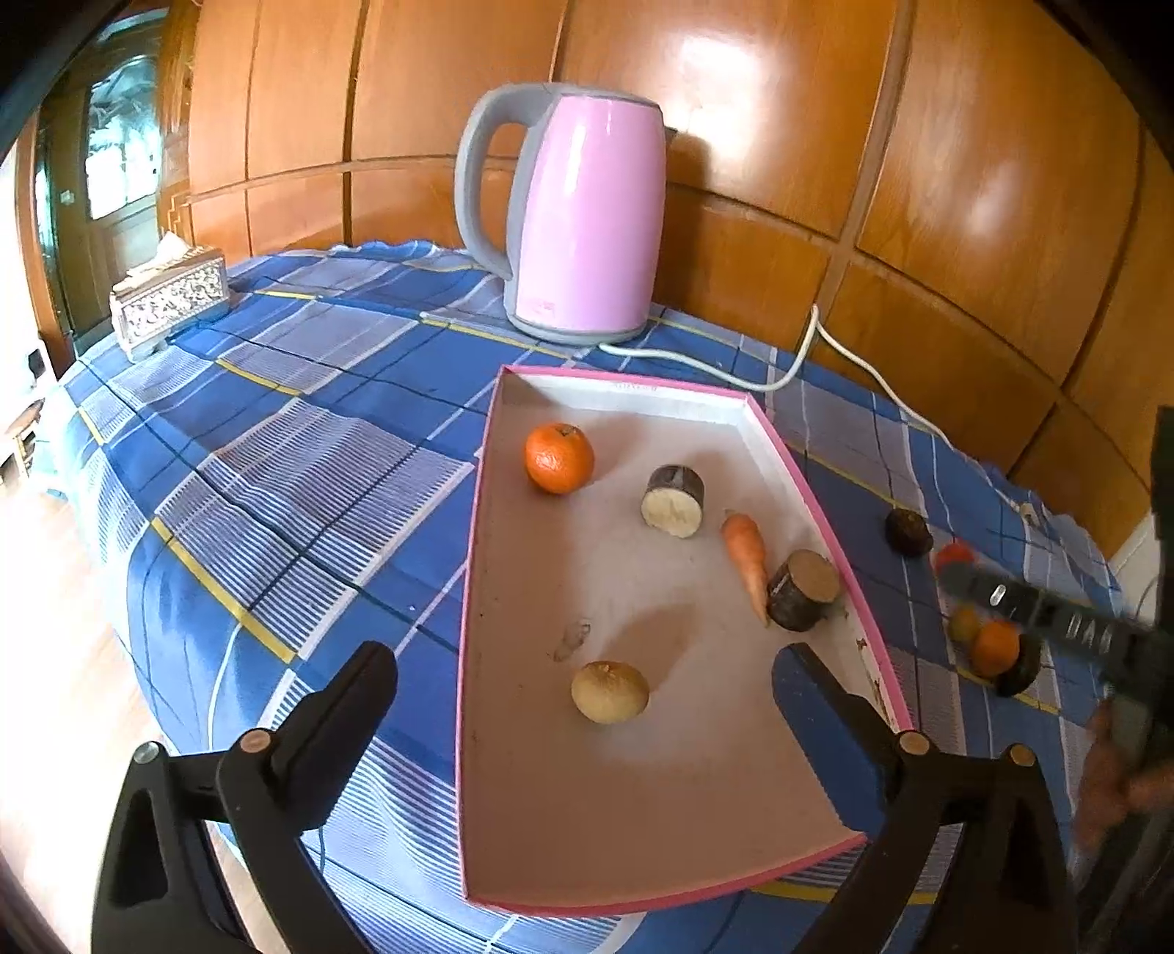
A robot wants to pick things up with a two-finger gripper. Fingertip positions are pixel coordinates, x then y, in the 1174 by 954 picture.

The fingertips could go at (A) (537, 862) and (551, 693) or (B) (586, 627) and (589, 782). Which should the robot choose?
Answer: B

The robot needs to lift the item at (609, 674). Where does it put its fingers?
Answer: [[602, 754], [612, 655]]

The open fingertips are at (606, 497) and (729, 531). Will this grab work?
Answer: Yes

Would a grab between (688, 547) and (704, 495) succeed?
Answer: Yes

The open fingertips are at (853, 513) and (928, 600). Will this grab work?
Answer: No

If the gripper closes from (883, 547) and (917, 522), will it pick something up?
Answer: Yes

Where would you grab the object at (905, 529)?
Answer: [[886, 504], [924, 572]]

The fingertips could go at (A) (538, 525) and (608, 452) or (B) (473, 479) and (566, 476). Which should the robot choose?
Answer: A

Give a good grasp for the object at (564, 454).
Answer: [[495, 451], [621, 505]]

